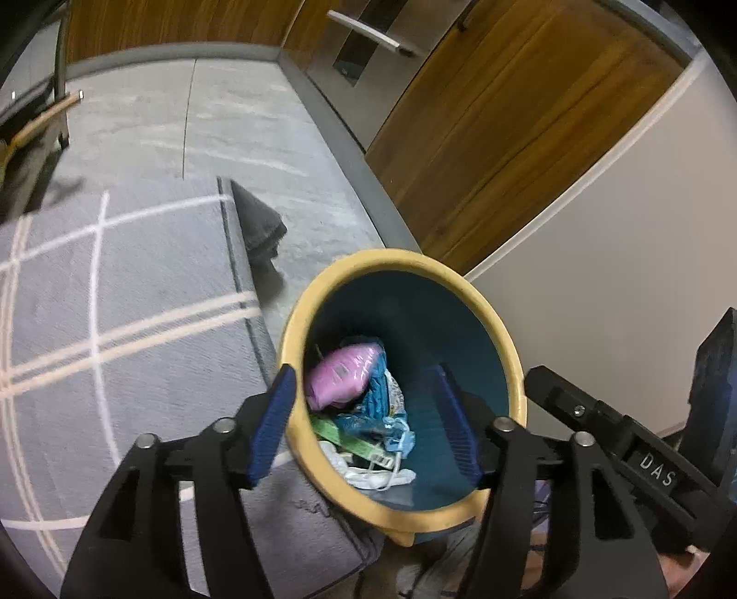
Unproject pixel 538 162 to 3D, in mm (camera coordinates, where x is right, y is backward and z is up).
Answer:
(262, -330, 210)

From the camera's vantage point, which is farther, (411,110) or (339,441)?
(411,110)

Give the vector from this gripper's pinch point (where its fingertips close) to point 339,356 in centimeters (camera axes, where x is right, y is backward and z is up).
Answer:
(-2.9, -19.7, -2.9)

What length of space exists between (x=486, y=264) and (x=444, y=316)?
0.298ft

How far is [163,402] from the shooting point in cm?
15.1

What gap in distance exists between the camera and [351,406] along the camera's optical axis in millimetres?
360

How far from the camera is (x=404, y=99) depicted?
0.501 metres

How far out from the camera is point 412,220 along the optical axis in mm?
569

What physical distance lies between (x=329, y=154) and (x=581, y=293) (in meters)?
0.767

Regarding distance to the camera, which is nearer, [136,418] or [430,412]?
[136,418]

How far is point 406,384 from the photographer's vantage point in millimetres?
418

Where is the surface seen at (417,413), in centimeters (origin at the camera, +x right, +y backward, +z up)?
(8.0, -40.0, -16.7)

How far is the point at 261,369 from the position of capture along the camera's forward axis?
0.640 feet

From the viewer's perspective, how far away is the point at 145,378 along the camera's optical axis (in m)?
0.152

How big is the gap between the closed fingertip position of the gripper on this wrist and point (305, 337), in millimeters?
74

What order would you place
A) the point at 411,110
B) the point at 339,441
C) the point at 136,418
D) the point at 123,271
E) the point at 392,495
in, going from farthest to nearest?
the point at 411,110 → the point at 339,441 → the point at 392,495 → the point at 123,271 → the point at 136,418

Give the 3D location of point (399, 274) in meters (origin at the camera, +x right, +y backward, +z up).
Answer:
(0.036, -0.288, 0.028)

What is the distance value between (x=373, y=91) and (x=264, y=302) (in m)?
0.573

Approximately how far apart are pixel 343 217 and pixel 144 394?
590mm

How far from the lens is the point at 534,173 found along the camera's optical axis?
34.3 cm

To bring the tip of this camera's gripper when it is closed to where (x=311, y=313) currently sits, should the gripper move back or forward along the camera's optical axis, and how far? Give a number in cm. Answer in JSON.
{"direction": "forward", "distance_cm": 7.0}

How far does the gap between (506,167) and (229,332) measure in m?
0.446

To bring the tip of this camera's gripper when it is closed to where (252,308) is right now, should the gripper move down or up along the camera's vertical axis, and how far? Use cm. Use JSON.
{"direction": "up", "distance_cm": 3.0}

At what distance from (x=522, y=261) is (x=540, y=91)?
0.950 feet

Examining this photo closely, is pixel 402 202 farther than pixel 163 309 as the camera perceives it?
Yes

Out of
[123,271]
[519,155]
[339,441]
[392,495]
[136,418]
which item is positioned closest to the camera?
[136,418]

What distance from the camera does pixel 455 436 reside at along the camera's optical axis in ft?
0.275
